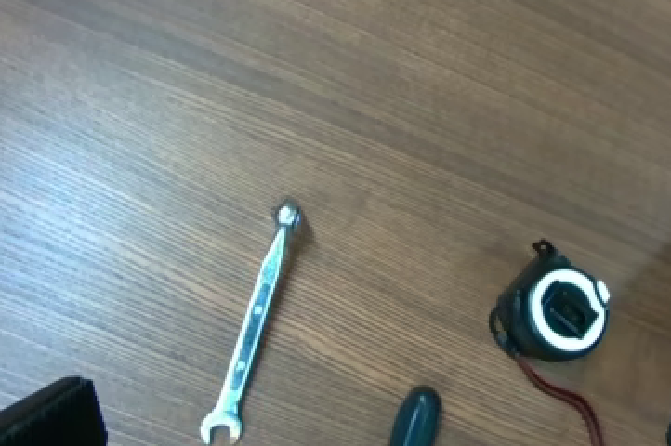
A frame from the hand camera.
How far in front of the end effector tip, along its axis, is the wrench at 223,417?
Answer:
About 15.2 centimetres.
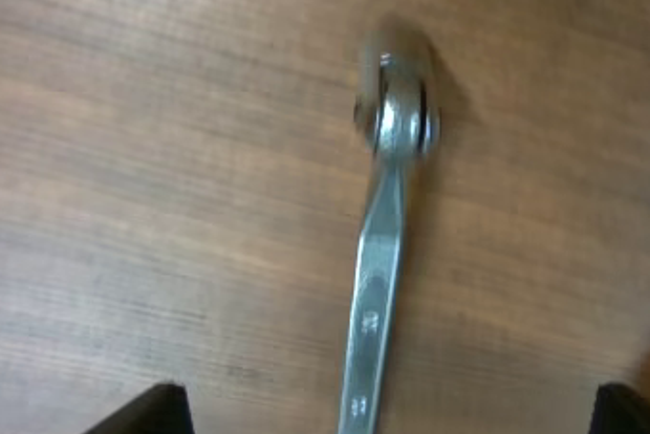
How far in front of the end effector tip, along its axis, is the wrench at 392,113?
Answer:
About 4.2 centimetres.
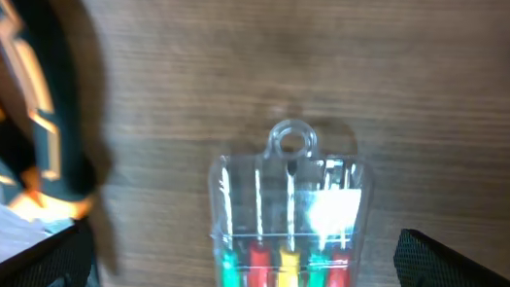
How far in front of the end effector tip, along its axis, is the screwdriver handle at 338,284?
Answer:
About 5.4 centimetres.
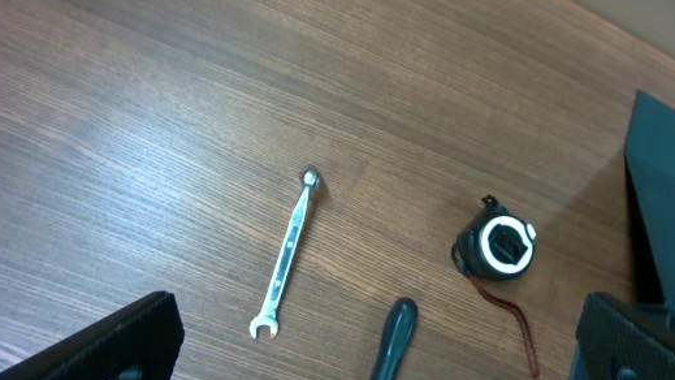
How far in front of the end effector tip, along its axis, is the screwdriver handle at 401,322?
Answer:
About 15.9 centimetres.
